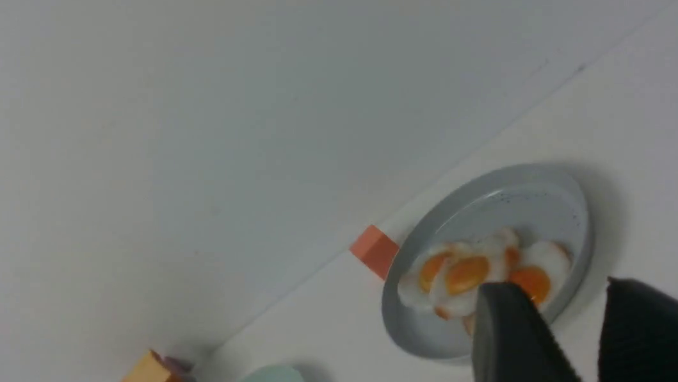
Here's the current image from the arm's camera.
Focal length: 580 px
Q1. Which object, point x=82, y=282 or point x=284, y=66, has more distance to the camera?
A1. Point x=82, y=282.

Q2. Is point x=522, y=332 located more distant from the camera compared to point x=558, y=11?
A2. No.

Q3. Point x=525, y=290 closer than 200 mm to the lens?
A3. No.

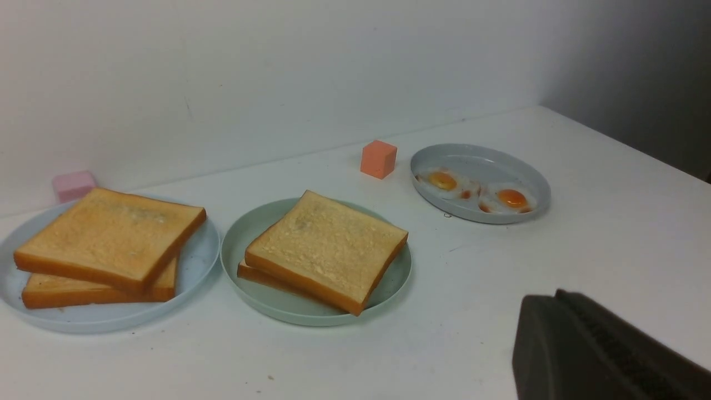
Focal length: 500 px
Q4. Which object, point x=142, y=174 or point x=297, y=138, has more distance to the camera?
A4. Point x=297, y=138.

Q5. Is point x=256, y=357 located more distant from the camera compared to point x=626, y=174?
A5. No.

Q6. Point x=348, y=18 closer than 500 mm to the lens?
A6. No.

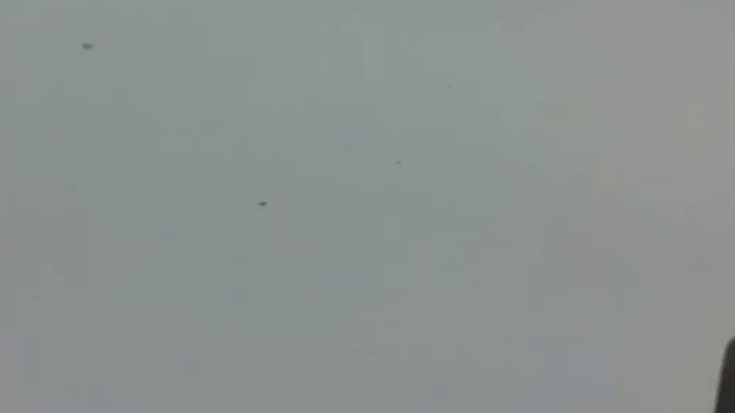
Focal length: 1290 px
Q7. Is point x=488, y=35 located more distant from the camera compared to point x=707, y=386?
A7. Yes.

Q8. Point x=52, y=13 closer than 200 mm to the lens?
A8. No.

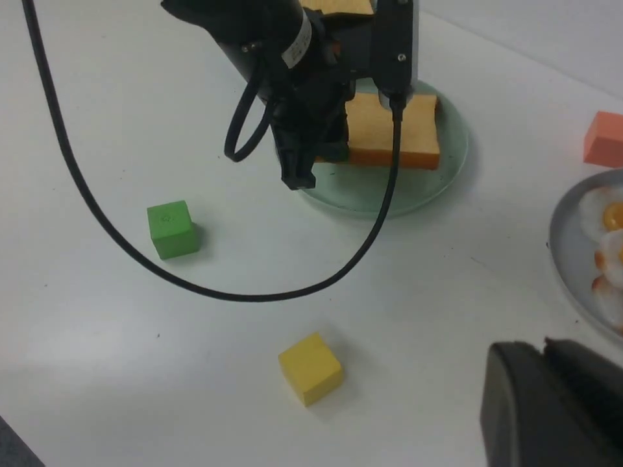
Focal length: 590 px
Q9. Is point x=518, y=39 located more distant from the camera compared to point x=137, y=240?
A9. Yes.

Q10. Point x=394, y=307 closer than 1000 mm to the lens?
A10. Yes.

